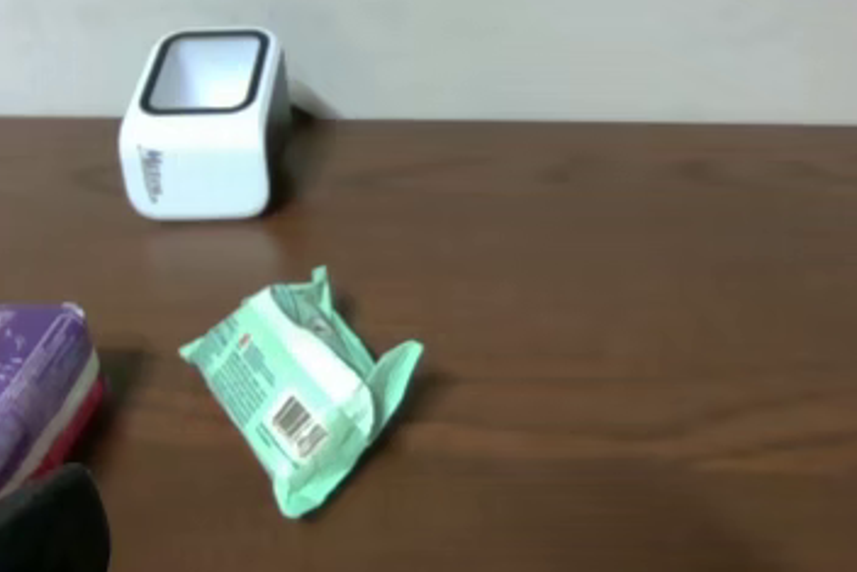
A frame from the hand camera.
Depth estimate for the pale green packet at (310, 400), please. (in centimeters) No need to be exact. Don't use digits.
Thirty centimetres.
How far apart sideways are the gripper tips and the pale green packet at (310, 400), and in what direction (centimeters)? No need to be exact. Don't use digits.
Left by seven centimetres.
